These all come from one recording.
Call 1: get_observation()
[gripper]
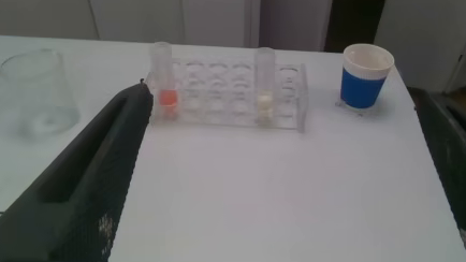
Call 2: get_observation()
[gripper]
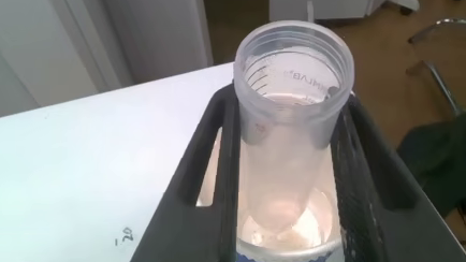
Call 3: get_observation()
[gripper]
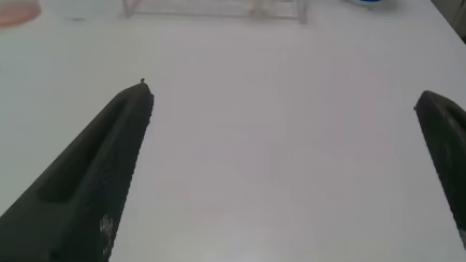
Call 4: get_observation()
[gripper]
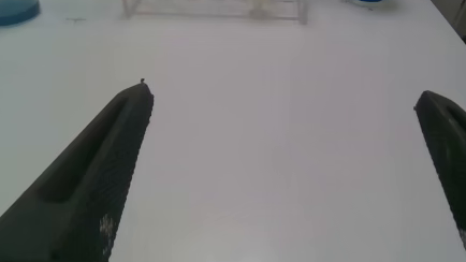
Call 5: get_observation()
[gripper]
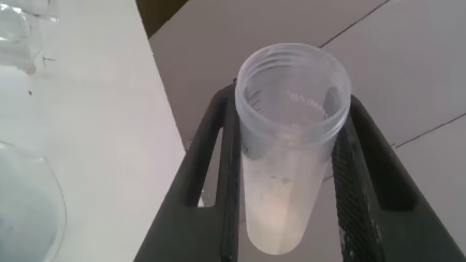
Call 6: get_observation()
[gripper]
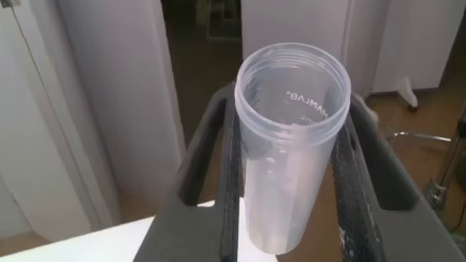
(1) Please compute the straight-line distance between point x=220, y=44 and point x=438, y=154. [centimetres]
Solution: 149.6
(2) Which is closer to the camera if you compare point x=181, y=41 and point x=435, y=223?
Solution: point x=435, y=223
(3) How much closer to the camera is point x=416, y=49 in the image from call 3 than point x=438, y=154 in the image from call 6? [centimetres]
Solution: 100.8
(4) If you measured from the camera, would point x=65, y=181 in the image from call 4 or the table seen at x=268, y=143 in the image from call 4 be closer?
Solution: point x=65, y=181 in the image from call 4
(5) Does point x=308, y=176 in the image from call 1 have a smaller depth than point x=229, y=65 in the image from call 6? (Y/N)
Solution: Y
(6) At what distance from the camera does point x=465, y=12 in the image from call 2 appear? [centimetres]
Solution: 135.1
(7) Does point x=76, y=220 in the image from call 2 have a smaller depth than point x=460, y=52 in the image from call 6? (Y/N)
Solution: Y
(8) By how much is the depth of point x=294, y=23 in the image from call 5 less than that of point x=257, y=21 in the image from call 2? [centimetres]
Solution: 32.9
